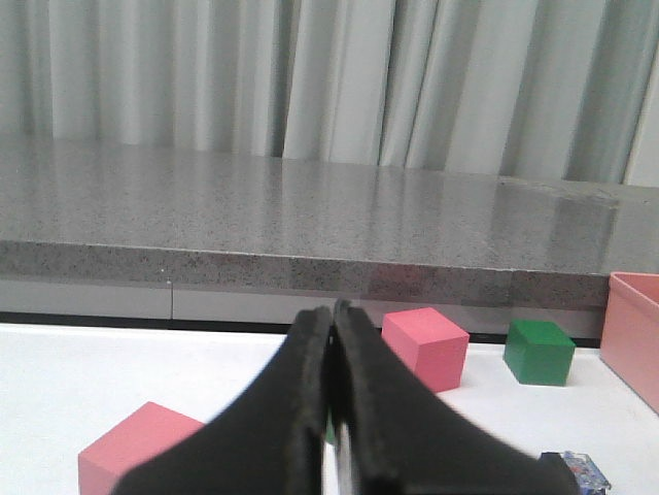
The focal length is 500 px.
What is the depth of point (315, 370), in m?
0.087
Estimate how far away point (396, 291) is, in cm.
55.9
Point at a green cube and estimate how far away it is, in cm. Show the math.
Location: (539, 353)
Endpoints: (536, 384), (542, 321)
Size in pixels = √((542 - 536)² + (384 - 321)²) = 63 px
Physical size ≈ 6.6 cm
Distance from the camera = focal length · physical size / size in pixels = 500 · 6.6 / 63 = 52.4 cm
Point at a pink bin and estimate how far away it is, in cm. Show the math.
Location: (630, 337)
Endpoints: (630, 273), (630, 386)
Size in pixels = 386 - 273 = 113 px
Physical size ≈ 11.9 cm
Distance from the camera = focal length · physical size / size in pixels = 500 · 11.9 / 113 = 52.7 cm
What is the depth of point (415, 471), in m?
0.056
